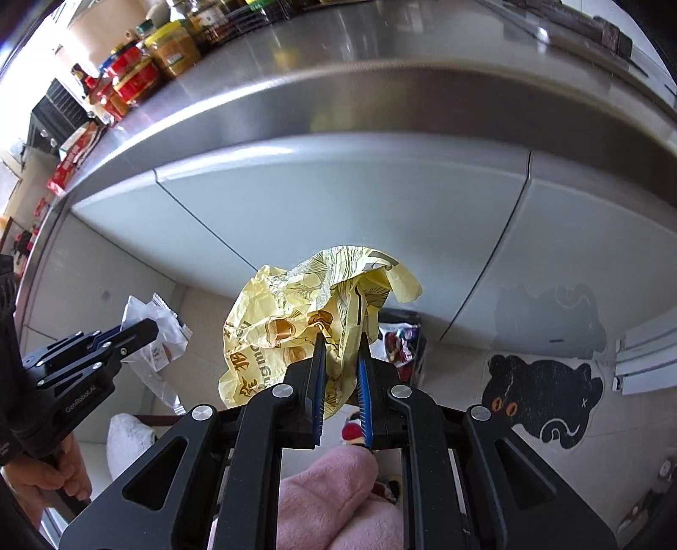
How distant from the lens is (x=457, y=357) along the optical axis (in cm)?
72.9

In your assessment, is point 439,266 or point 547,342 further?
point 547,342

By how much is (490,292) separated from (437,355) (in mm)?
509

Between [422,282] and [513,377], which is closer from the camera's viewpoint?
[422,282]

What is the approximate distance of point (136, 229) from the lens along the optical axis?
18.22 inches

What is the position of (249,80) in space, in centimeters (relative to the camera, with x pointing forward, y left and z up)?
(10.7, 4.9, 11.0)

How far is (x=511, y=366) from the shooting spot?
2.170ft

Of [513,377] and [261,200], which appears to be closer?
[261,200]

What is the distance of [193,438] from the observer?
0.05 meters

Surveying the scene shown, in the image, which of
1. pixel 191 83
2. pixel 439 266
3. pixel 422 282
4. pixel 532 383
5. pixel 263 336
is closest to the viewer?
pixel 263 336

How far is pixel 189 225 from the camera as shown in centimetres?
36.3

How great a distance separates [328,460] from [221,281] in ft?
1.94

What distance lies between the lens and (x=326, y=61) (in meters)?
0.09

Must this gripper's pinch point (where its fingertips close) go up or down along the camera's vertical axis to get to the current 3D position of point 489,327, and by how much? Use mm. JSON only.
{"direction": "down", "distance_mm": 64}

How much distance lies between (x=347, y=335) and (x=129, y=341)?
0.525ft

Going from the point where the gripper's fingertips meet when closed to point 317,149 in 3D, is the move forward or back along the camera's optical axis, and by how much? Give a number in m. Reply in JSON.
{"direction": "forward", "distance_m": 0.031}

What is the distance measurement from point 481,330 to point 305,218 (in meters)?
0.45

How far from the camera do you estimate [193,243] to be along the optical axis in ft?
1.47

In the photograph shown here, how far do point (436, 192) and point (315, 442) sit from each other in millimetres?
171

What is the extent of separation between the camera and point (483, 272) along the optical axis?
263mm

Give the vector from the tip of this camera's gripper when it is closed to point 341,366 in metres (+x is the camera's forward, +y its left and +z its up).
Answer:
(-0.020, 0.000, -0.002)

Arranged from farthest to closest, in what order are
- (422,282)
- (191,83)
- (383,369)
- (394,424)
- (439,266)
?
(422,282) → (439,266) → (191,83) → (383,369) → (394,424)

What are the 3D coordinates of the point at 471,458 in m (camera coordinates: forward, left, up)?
(0.049, -0.035, -0.047)

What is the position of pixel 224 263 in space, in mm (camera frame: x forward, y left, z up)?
(519, 243, 32)

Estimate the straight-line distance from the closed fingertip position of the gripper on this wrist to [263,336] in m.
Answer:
0.04

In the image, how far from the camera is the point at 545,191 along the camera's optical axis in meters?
0.13

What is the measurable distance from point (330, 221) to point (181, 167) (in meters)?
0.17
